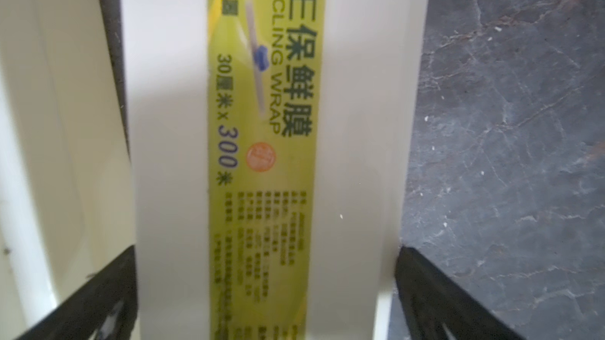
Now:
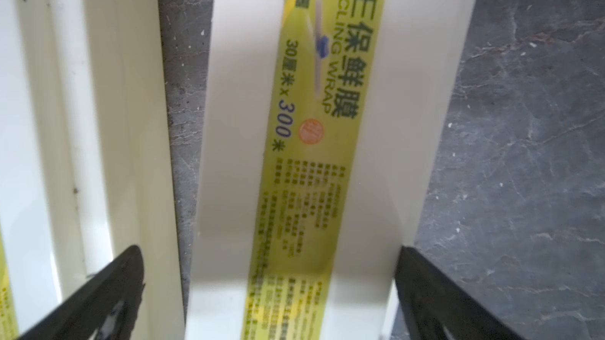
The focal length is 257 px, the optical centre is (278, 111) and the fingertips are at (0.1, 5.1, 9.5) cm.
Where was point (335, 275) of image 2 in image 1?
[310, 315]
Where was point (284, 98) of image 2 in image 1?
[224, 122]
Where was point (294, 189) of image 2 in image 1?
[250, 225]
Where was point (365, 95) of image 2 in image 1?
[318, 108]
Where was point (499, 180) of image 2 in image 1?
[480, 169]
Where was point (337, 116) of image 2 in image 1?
[288, 135]
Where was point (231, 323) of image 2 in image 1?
out of view
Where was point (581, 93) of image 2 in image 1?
[549, 73]
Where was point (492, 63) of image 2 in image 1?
[461, 51]
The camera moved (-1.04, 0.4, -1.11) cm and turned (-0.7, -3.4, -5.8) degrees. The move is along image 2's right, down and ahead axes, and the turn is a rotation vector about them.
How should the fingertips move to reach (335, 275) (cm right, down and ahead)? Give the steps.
In image 1: (310, 315)
Lens distortion: small
Corrected for the turn = (310, 315) rotated by (0.7, 3.4, 5.8) degrees = (305, 314)
Shift in y = 314 - 275 = 39 px
Pixels from centre = 314 - 111 = 203 px
Depth = (focal length × move down - pixels from centre × move ahead) / shift = (257 × 0.4 - 203 × (-1.11)) / 39 = (102.8 - (-225.33)) / 39 = 328.13 / 39 = 8.4 cm
Right of the camera ≈ 1.9 cm
Down from the camera ≈ 5.0 cm
Offset = (right, down, depth) - fingertips = (1.9, 5.0, 8.4) - (0.1, 5.1, 9.5) = (1.8, -0.1, -1.1) cm
Would closing now pinch that exact spot? yes
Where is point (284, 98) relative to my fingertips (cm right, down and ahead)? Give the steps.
In image 1: (224, 122)
Lens distortion: small
Corrected for the turn = (224, 122) rotated by (0.7, 3.4, 5.8) degrees = (239, 114)
Shift in x = 239 - 284 = -45 px
Pixels from centre = 239 - 278 = -39 px
Depth = (focal length × move right - pixels from centre × move ahead) / shift = (257 × (-1.04) - (-39) × (-1.11)) / (-45) = (-267.28 - 43.29) / (-45) = -310.57 / (-45) = 6.9 cm
Right of the camera = (x - centre x) × depth / focal length = (284 - 278) × 6.9 / 257 = 0.2 cm
Down from the camera = (y - centre y) × depth / focal length = (98 - 111) × 6.9 / 257 = -0.3 cm
Offset = (right, down, depth) - fingertips = (0.2, -0.3, 6.9) - (0.1, 5.1, 9.5) = (0.1, -5.4, -2.6) cm
Would closing now pinch that exact spot? no
